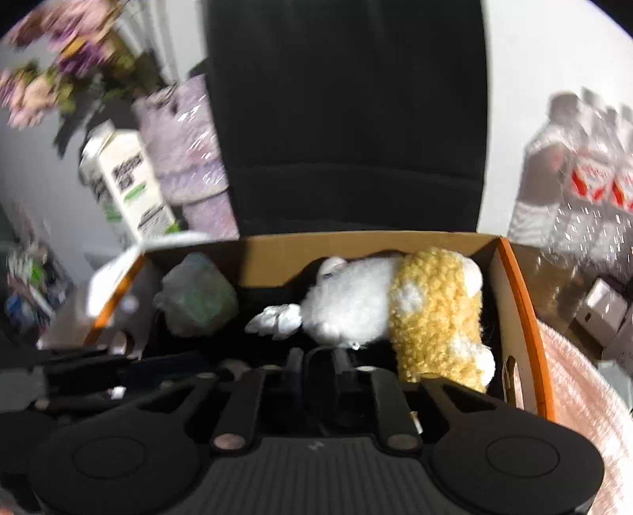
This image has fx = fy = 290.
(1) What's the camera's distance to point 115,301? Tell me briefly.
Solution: Estimated at 222 mm.
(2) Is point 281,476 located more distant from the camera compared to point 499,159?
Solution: No
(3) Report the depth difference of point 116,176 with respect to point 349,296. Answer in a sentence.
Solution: Depth difference is 106 mm.
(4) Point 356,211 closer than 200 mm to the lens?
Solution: No
